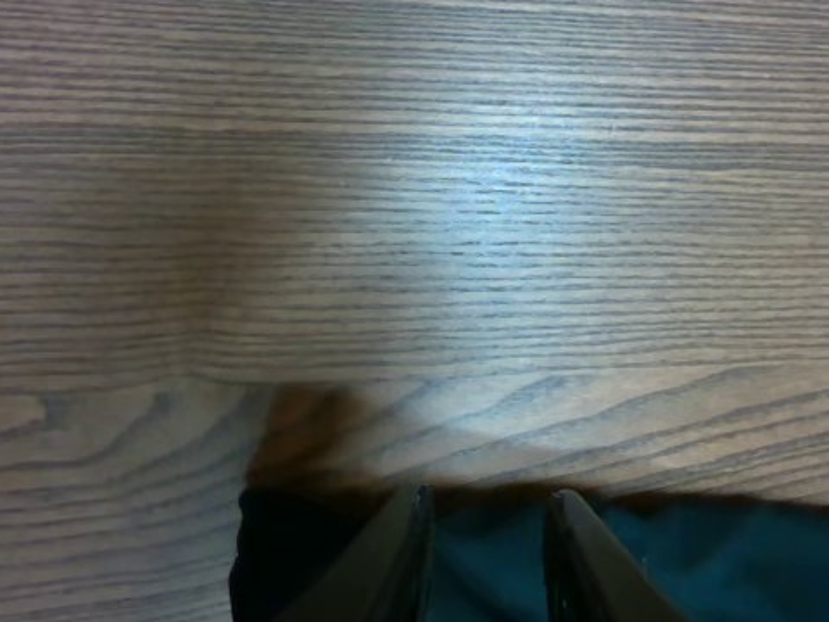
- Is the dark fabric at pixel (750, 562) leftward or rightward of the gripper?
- Right!
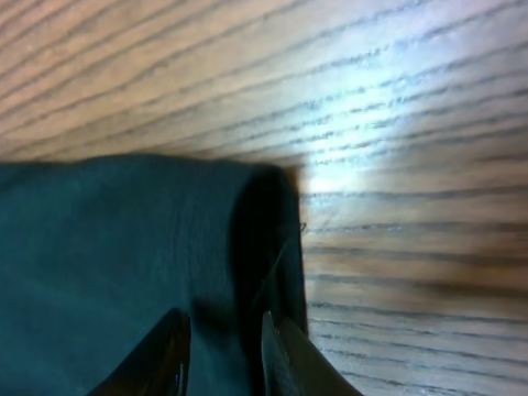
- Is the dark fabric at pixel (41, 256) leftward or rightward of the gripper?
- Left!
